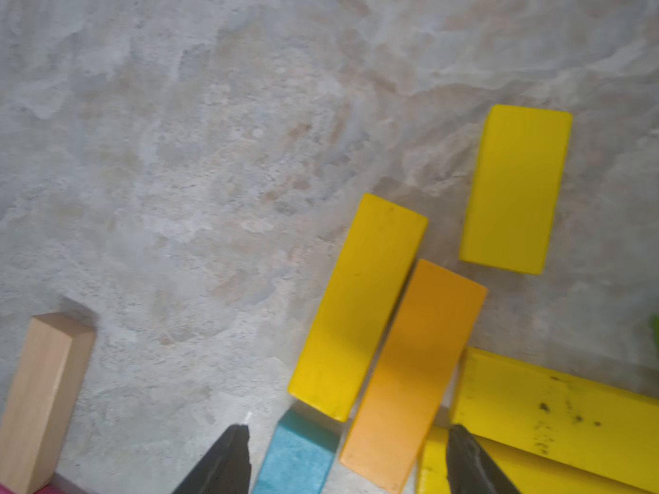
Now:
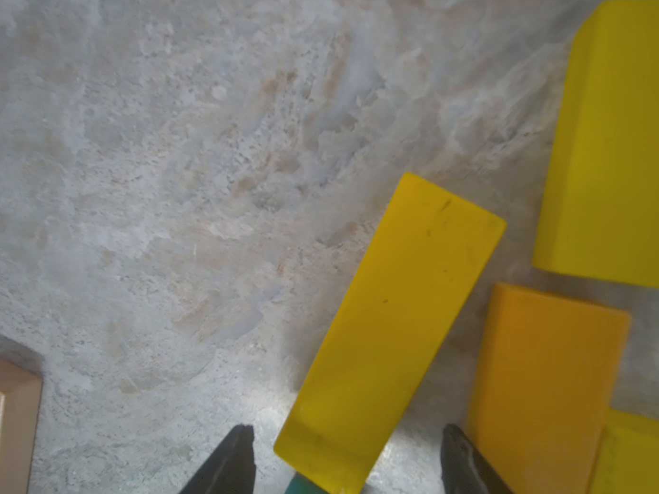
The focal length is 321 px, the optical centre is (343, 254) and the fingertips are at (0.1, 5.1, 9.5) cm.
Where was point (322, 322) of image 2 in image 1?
[317, 294]
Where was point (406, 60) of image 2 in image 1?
[383, 124]
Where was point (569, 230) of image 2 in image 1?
[473, 234]
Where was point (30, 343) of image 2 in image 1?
[89, 304]
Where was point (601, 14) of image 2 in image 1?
[492, 112]
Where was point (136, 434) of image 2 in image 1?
[167, 378]
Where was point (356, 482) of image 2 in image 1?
[345, 406]
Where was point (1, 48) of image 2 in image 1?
[100, 88]
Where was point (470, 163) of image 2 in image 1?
[421, 191]
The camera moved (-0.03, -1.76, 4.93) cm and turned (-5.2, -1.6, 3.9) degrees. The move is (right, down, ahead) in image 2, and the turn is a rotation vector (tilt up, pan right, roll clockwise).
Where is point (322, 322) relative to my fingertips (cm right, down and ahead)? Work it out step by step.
Match in image 1: (317, 294)
Lens distortion: small
Corrected for the turn = (317, 294) rotated by (5.2, 1.6, -3.9) degrees = (328, 266)
Parallax in y = 266 − 322 = -56 px
Pixels from centre = 266 − 254 = 12 px
Depth = (focal length × move down − pixels from centre × move ahead) ÷ parallax = (321 × (-1.76) − 12 × 4.93) ÷ (-56) = (-564.96 − 59.16) ÷ (-56) = -624.12 ÷ (-56) = 11.1 cm
Right of the camera ≈ -0.7 cm
Down from the camera ≈ 2.2 cm
From the fingertips = (right, down, depth) − fingertips = (-0.7, 2.2, 11.1) − (0.1, 5.1, 9.5) = (-0.8, -2.9, 1.6) cm
Between the fingers? no
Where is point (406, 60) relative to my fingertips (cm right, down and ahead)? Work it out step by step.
Match in image 1: (383, 124)
Lens distortion: small
Corrected for the turn = (383, 124) rotated by (5.2, 1.6, -3.9) degrees = (384, 85)
Parallax in y = 85 − 60 = 25 px
Pixels from centre = 85 − 254 = -169 px
Depth = (focal length × move down − pixels from centre × move ahead) ÷ parallax = (321 × (-1.76) − (-169) × 4.93) ÷ 25 = (-564.96 − (-833.17)) ÷ 25 = 268.21 ÷ 25 = 10.7 cm
Right of the camera ≈ 2.1 cm
Down from the camera ≈ -6.0 cm
From the fingertips = (right, down, depth) − fingertips = (2.1, -6.0, 10.7) − (0.1, 5.1, 9.5) = (2.0, -11.1, 1.2) cm
Between the fingers? no
